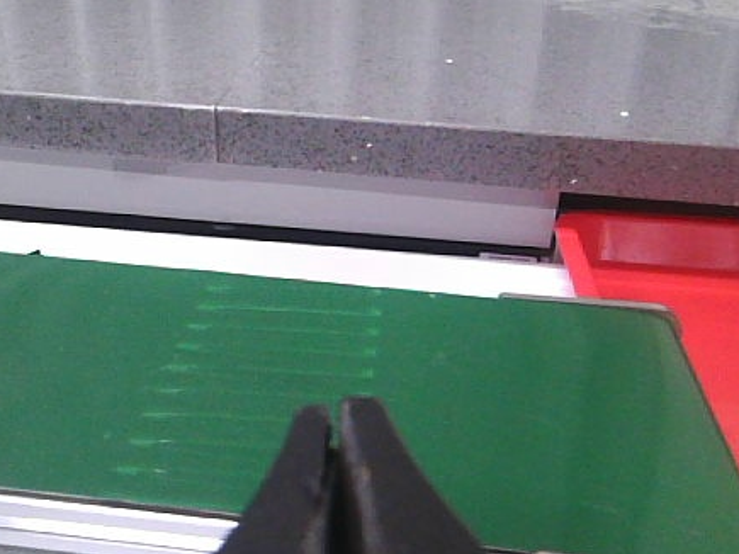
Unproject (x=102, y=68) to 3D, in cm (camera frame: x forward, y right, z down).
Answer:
(56.9, -18.6, -14.5)

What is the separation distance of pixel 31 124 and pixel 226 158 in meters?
0.130

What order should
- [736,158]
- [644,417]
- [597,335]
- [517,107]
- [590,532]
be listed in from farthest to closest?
1. [517,107]
2. [736,158]
3. [597,335]
4. [644,417]
5. [590,532]

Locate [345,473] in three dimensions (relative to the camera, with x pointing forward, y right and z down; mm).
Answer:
(94, -3, 22)

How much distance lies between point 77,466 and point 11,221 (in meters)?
0.347

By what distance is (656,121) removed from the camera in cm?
52.5

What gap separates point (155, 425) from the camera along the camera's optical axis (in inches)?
11.24

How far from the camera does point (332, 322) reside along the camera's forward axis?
349 mm

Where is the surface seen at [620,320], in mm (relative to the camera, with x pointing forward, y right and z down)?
(362, 107, 18)

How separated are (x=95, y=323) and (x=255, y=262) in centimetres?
20.1

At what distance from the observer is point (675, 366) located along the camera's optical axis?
1.099ft

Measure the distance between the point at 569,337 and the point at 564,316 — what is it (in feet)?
0.049

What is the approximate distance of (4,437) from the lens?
275mm

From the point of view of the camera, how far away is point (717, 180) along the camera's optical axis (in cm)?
49.9

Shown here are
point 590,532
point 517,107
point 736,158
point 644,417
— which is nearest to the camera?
point 590,532

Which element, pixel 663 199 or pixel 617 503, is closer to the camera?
pixel 617 503

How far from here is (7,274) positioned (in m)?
0.367

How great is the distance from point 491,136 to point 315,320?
20.9 cm

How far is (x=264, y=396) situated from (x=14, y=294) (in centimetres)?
13.0

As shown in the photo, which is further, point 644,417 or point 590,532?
point 644,417

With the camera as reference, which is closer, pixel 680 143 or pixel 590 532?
pixel 590 532

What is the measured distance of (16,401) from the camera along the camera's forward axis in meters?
0.292

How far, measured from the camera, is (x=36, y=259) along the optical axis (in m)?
0.381
